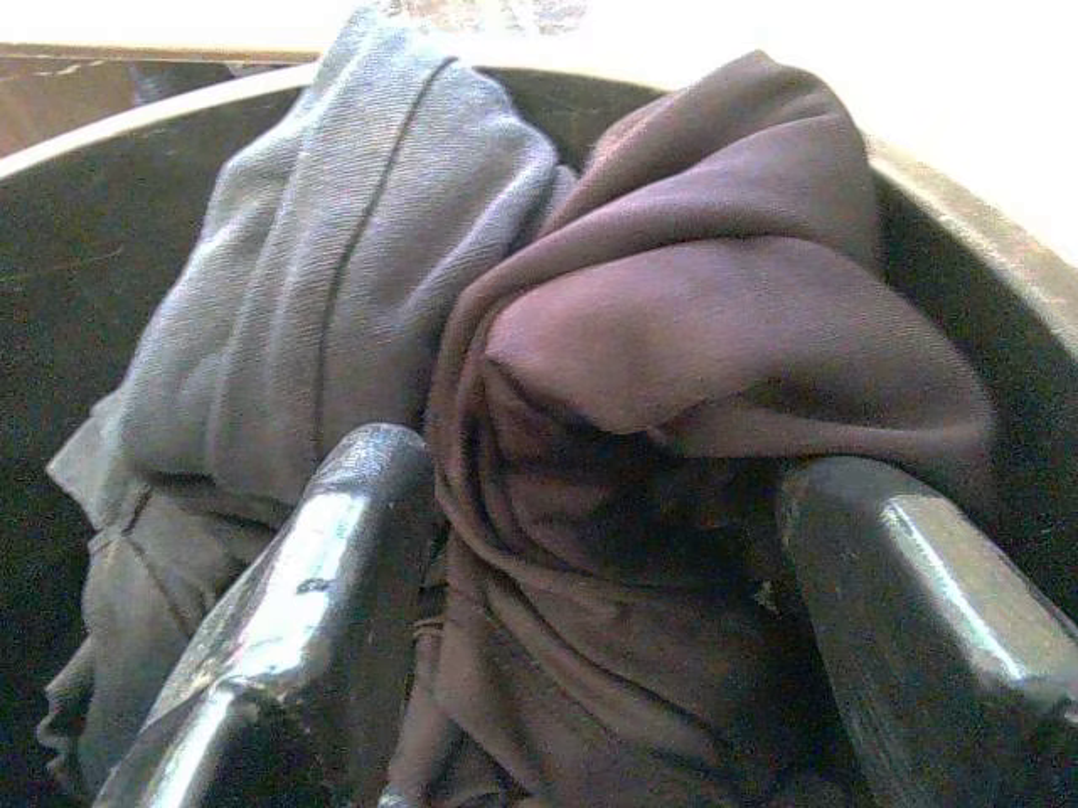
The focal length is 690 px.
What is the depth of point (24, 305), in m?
0.19
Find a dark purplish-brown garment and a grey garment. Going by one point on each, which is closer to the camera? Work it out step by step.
Dark purplish-brown garment: pixel (698, 324), depth ≈ 8.6 cm
Grey garment: pixel (401, 177), depth ≈ 12.4 cm
Comparison: 8.6 < 12.4
Closer: dark purplish-brown garment
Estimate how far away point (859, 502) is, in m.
0.08
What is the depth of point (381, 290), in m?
0.12
